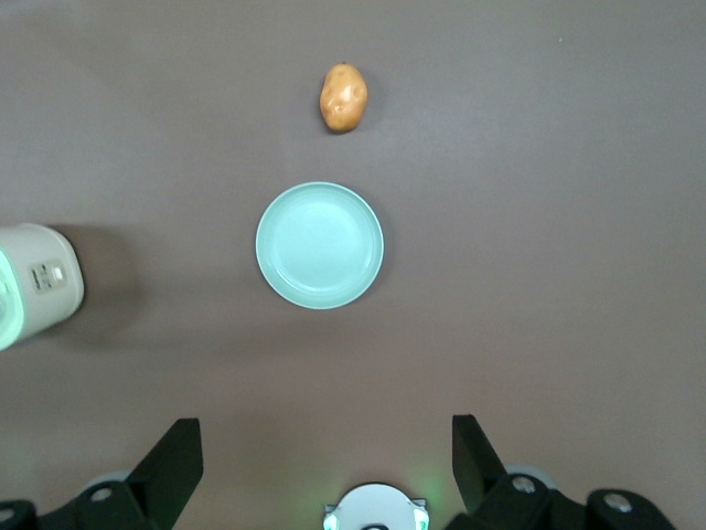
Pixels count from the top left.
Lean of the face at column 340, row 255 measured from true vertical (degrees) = 90
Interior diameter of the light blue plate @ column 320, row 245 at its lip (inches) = 7.2
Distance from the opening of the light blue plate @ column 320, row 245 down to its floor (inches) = 0.6
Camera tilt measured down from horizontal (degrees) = 80
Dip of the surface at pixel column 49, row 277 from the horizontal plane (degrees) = 88
